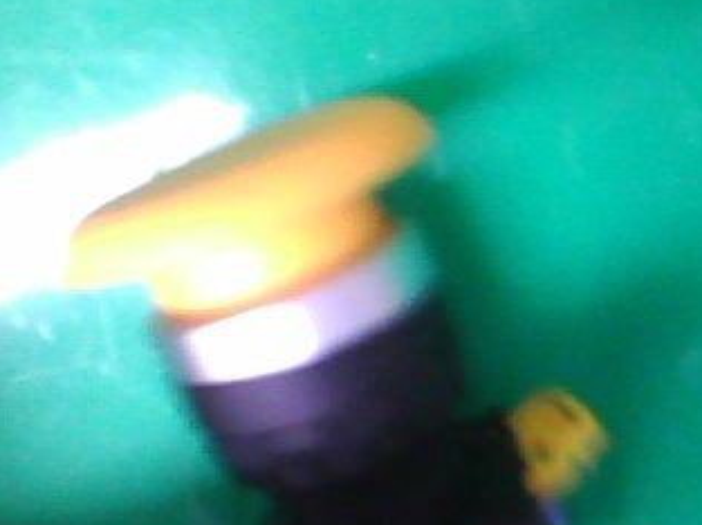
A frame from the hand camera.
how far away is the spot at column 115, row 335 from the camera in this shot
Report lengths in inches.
5.3

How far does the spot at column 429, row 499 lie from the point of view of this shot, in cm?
10.1

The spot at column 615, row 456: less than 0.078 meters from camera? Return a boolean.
false

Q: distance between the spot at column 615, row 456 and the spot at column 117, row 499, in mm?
62

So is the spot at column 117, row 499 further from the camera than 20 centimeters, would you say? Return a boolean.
false

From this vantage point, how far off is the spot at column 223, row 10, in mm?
128

